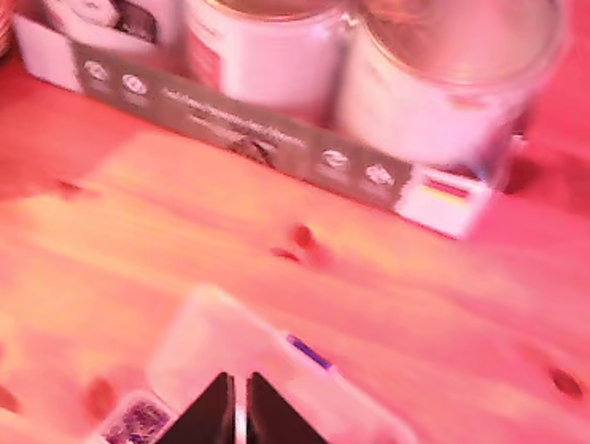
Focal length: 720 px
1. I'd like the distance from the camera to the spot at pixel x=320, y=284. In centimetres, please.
The depth is 41.7 cm.
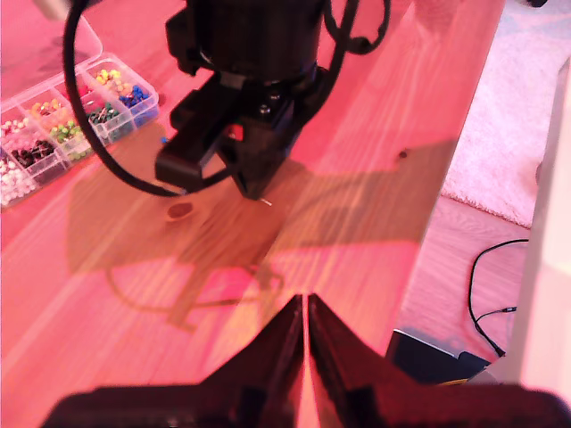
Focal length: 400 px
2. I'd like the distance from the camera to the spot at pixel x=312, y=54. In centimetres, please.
The depth is 18.2 cm.
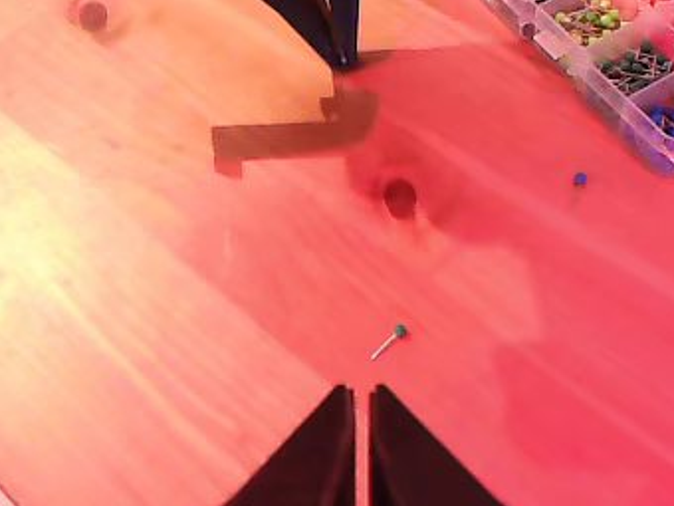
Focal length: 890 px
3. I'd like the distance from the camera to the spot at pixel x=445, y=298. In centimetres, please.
The depth is 28.0 cm.
